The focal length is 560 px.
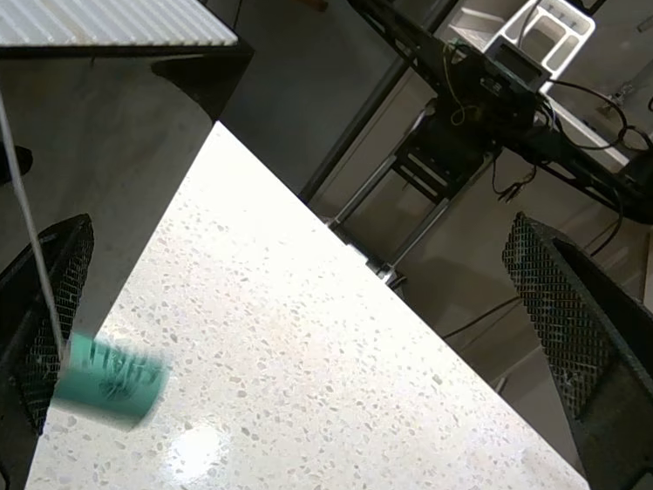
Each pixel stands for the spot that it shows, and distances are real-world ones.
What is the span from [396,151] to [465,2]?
0.498 metres

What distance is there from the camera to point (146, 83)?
0.118 meters

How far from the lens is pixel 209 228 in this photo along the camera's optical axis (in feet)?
1.081

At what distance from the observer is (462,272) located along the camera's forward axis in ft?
4.546

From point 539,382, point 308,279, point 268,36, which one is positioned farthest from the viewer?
point 268,36

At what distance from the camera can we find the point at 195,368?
251 mm

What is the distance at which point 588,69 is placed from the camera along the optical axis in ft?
5.734

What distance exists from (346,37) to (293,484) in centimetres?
132.0

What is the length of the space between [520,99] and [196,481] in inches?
37.03

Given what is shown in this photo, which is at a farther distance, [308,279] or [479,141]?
[479,141]

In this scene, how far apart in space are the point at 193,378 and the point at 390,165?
36.16 inches

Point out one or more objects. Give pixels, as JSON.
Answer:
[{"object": "green tag", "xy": [109, 376]}]

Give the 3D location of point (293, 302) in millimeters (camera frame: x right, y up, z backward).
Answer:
(-20, -33, -326)

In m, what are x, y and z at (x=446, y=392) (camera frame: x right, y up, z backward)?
(0.071, -0.088, -0.345)

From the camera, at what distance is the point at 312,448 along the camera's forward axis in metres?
0.256

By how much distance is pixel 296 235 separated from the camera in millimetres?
377

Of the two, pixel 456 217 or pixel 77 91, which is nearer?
pixel 77 91

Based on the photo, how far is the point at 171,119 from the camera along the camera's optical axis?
0.448 feet
